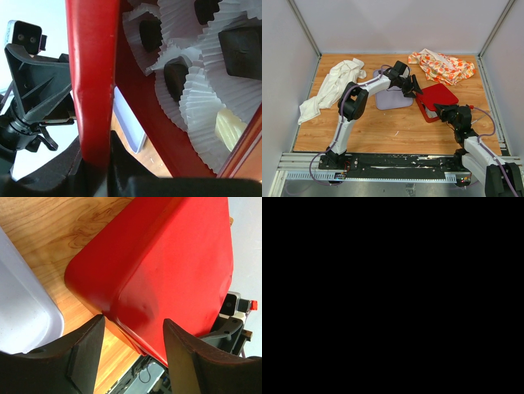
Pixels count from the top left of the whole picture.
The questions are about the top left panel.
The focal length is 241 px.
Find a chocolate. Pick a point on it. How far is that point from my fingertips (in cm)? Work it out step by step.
Where the fingertips would meet: pixel (99, 137), depth ≈ 14.9 cm
Chocolate: pixel (249, 51), depth ≈ 13.4 cm
Ahead = object depth − fingertip depth = 13.4 − 14.9 = -1.5 cm
Right of the fingertips ≈ 8.5 cm
Down from the fingertips ≈ -5.0 cm
Distance = √(ahead² + right² + down²) = √((-1.5)² + 8.5² + (-5.0)²) = 10.0 cm
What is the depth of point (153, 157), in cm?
39.7
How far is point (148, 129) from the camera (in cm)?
19.6
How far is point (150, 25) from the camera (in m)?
0.225
